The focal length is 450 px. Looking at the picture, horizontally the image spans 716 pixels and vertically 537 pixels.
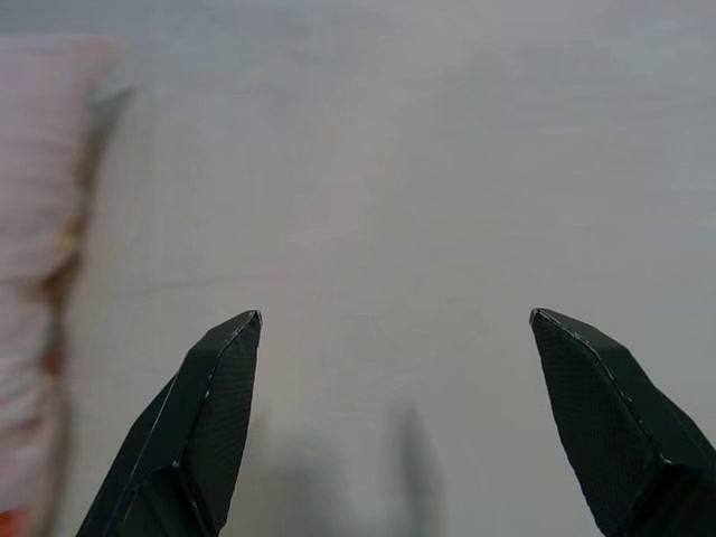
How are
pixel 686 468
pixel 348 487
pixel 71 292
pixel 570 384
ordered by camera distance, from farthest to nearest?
1. pixel 71 292
2. pixel 348 487
3. pixel 570 384
4. pixel 686 468

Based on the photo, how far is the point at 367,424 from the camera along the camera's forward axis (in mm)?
208

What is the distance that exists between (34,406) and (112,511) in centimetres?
24.1

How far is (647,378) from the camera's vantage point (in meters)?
0.077

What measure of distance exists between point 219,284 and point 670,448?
0.837ft

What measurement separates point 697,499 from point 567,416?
2.9cm

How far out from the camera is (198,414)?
73mm

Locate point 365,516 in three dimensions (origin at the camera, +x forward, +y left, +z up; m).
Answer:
(0.185, -0.003, -0.104)

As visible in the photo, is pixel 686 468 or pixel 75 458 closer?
pixel 686 468

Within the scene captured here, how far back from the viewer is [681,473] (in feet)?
0.209

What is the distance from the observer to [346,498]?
0.191 m

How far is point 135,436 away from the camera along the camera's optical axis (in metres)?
0.069

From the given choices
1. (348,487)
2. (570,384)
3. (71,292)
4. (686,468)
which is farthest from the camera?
(71,292)

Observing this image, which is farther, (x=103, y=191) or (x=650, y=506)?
(x=103, y=191)

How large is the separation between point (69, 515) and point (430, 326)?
0.623 ft

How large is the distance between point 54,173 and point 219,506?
35.9 centimetres

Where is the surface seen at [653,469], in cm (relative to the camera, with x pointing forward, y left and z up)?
(6.5, -4.3, -3.0)

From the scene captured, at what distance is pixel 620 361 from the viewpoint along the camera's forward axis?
0.262 feet

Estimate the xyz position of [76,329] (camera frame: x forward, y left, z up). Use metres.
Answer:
(0.283, 0.177, -0.041)

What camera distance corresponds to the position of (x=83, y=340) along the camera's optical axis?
0.905 feet

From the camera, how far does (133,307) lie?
0.938ft

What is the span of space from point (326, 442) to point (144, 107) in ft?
1.331

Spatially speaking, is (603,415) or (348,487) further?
(348,487)
